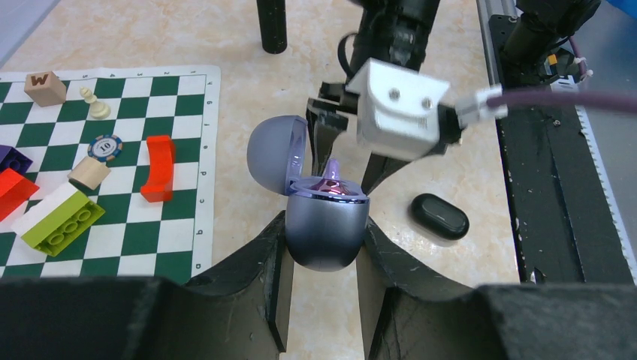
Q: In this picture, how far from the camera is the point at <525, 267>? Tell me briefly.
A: In this image, the depth of the point at <525, 267> is roughly 35.5 centimeters.
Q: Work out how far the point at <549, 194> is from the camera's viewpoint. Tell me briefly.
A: The camera is separated from the point at <549, 194> by 39.9 centimeters.
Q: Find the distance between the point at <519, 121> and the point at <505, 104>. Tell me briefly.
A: The distance from the point at <519, 121> to the point at <505, 104> is 35.3 centimeters.
